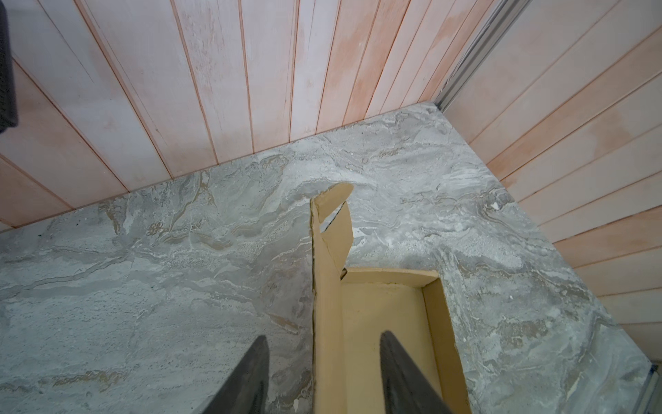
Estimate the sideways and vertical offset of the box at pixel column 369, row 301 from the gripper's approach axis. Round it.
Right: 0.08 m, then down: 0.20 m
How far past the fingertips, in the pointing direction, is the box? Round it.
0.22 m
